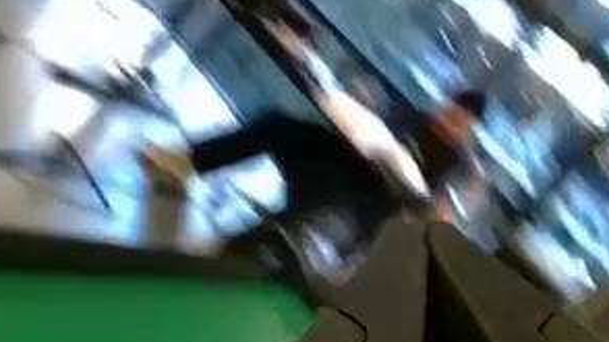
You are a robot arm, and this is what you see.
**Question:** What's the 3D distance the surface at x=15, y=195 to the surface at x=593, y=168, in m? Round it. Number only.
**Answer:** 2.35

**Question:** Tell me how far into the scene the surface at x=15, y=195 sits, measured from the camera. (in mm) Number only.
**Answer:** 2124

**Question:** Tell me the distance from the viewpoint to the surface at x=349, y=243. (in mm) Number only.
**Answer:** 2586

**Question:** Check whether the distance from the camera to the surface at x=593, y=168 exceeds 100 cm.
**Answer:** Yes.

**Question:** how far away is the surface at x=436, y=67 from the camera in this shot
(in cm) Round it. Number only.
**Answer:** 325

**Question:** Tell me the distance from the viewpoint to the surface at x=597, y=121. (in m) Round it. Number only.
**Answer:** 2.96

